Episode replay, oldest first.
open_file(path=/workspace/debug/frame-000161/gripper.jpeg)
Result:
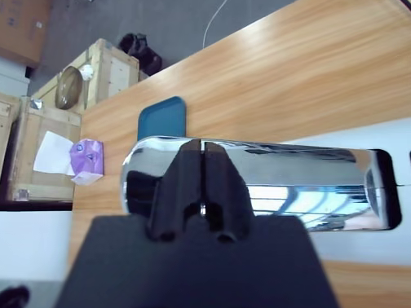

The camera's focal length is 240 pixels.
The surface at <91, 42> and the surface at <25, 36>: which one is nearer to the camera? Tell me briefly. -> It's the surface at <91, 42>.
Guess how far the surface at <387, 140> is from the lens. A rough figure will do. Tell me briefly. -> Estimated at 158 mm.
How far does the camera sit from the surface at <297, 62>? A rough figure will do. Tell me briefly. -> Around 431 mm.
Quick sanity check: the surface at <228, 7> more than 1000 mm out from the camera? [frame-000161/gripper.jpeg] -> yep
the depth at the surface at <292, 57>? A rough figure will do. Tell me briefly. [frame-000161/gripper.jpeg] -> Roughly 438 mm from the viewpoint.
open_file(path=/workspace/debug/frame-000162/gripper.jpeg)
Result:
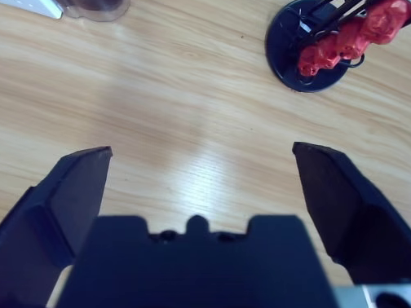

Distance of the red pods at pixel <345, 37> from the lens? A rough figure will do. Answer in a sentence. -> The camera is 211 mm from the red pods at pixel <345, 37>.
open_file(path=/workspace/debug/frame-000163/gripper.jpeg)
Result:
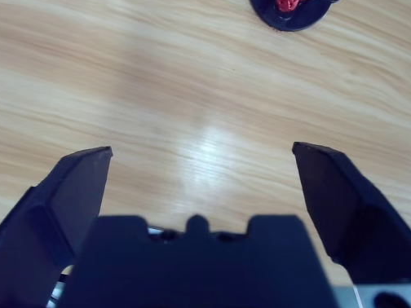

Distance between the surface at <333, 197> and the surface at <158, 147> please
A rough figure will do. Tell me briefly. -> Approximately 250 mm.
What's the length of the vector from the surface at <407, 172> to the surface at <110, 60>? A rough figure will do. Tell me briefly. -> Estimated: 440 mm.
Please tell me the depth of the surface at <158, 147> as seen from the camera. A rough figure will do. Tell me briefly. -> Approximately 315 mm.
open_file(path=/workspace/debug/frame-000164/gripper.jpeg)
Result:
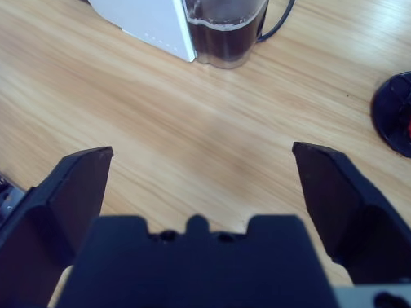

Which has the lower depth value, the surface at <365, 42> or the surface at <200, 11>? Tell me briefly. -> The surface at <200, 11>.
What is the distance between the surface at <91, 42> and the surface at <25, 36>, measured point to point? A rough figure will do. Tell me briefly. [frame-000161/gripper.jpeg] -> I get 1792 mm.
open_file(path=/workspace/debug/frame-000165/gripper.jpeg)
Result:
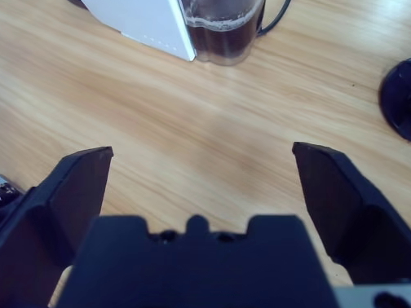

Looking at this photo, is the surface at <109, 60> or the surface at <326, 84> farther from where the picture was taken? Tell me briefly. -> The surface at <109, 60> is the farther one.
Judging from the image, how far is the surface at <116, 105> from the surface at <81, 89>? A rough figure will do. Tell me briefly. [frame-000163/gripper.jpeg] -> Roughly 44 mm.
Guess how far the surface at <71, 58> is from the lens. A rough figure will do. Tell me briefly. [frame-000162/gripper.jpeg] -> I'd estimate 266 mm.
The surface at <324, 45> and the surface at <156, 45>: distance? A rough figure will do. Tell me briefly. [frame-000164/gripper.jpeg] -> That's roughly 227 mm.
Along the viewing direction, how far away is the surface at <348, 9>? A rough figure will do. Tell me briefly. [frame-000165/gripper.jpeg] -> Close to 320 mm.
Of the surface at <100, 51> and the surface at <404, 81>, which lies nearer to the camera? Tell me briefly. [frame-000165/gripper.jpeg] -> Going with the surface at <404, 81>.
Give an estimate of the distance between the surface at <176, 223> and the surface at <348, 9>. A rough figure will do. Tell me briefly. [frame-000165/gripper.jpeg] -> That's roughly 352 mm.
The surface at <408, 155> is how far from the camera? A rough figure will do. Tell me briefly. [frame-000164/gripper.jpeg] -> Depth: 280 mm.
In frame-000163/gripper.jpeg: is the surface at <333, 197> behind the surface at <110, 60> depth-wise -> nope
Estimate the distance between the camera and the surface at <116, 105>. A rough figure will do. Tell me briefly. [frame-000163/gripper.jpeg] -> Approximately 302 mm.
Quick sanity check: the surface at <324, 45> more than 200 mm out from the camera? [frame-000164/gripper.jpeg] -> yep
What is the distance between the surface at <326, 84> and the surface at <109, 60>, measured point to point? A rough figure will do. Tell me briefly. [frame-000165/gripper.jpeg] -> Estimated: 300 mm.
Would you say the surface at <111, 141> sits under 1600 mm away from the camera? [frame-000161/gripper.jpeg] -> yep
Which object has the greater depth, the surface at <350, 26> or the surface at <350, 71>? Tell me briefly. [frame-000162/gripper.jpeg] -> That's the surface at <350, 71>.
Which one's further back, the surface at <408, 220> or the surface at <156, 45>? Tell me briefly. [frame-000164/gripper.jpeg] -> It's the surface at <156, 45>.
